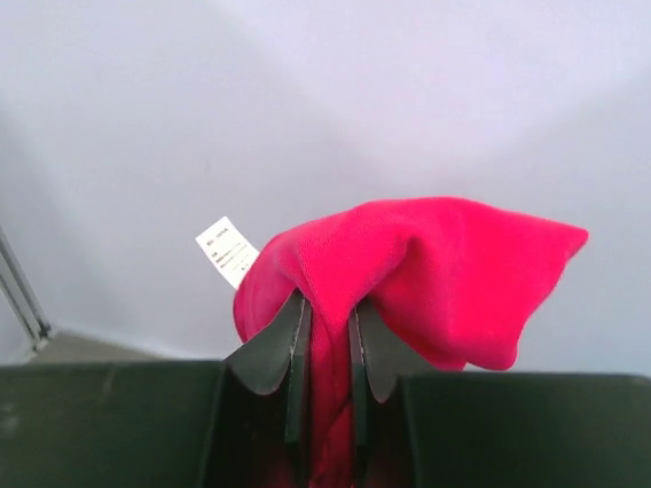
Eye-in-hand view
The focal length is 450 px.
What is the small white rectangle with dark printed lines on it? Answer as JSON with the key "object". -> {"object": "label"}
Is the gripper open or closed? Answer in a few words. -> Mostly closed, pinching something.
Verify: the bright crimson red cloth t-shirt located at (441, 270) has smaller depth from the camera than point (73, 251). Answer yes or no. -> Yes.
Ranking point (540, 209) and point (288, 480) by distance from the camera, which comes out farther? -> Point (540, 209).
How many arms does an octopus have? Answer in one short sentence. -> An octopus has eight arms.
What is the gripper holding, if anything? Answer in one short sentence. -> The gripper is holding a piece of bright red cloth.
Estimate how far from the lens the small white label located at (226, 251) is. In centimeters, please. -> 63 centimetres.
